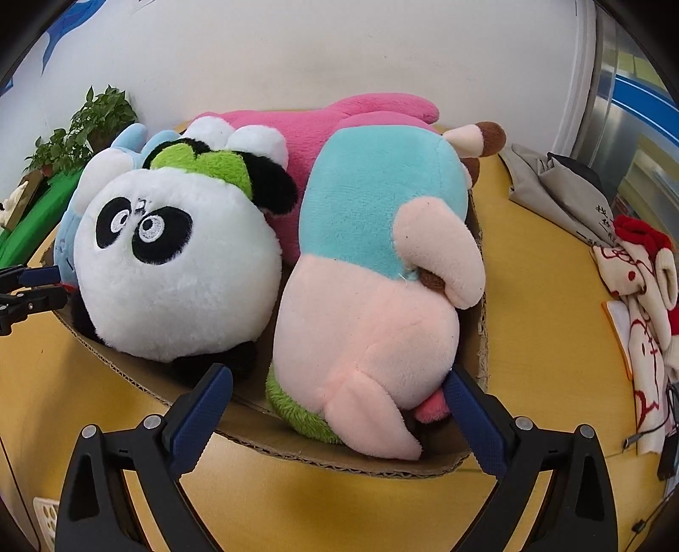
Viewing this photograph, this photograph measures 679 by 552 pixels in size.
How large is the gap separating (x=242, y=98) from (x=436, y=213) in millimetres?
903

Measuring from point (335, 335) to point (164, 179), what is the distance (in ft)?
0.45

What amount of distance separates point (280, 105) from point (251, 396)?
843mm

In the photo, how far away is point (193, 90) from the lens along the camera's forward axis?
624 mm

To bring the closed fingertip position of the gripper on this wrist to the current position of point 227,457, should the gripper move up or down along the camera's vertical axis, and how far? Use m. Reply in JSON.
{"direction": "down", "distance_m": 0.075}

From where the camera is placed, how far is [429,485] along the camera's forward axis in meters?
0.13

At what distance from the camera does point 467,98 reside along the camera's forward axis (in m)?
0.50

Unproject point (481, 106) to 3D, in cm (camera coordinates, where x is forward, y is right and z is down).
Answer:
(50.5, 40.7, -52.2)

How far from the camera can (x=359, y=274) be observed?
109 millimetres

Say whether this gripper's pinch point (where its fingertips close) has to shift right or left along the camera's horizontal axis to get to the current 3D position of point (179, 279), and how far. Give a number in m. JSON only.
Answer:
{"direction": "left", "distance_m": 0.079}

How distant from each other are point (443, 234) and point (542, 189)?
428 millimetres

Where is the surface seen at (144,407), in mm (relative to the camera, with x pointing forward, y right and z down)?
(154, -157, 93)

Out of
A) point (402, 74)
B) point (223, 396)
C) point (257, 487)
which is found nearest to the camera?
point (223, 396)

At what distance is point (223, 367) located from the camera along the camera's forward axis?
0.10 metres

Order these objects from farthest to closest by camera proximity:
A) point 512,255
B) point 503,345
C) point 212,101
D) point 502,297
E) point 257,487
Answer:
point 212,101, point 512,255, point 502,297, point 503,345, point 257,487

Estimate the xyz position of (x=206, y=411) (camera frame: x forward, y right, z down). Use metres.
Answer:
(0.082, -0.049, 0.045)

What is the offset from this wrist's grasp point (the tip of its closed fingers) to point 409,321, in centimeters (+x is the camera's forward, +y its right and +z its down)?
(-2.8, 2.8, -2.5)

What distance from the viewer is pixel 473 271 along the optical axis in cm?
10.1

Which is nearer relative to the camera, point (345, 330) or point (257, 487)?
point (345, 330)

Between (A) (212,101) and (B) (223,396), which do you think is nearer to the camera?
(B) (223,396)

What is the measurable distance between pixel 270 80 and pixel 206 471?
91.5cm

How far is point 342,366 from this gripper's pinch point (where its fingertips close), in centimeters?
2.5

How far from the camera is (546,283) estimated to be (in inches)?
9.34

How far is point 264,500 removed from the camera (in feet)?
0.41

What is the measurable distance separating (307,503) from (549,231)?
464 millimetres

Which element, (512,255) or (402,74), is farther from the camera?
(402,74)

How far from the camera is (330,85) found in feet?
1.91
